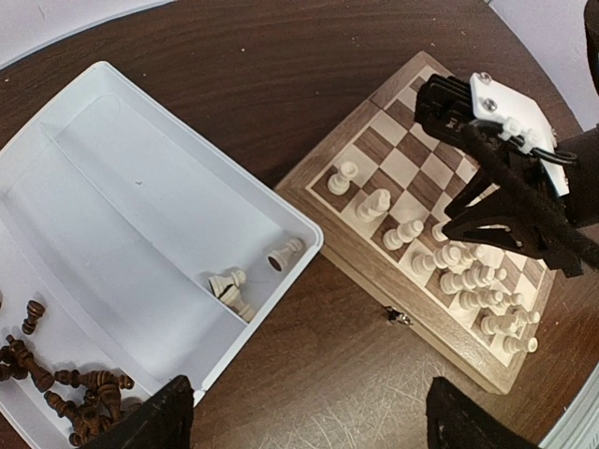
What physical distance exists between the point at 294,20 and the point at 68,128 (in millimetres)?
294

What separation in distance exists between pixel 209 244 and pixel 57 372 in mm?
165

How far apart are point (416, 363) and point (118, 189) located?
0.297m

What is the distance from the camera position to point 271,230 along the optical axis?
25.1 centimetres

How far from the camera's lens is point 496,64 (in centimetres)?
42.0

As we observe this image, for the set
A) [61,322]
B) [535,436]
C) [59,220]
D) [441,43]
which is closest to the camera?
[61,322]

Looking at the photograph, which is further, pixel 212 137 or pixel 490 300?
pixel 212 137

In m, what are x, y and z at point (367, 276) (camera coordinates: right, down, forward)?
(0.046, 0.032, 0.237)

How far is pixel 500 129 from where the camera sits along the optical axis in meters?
0.130

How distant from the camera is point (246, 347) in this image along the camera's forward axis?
0.226 m

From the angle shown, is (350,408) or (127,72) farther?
(127,72)

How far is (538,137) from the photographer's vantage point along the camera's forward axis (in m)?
0.136

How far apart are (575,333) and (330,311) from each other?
350 mm

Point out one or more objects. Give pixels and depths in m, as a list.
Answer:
- white tray (140, 188): 0.237 m

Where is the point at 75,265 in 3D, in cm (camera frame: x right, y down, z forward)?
(-18.9, 2.5, 20.8)

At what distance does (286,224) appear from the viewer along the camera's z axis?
0.790 feet

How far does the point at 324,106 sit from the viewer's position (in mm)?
304

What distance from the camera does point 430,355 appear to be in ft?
0.833
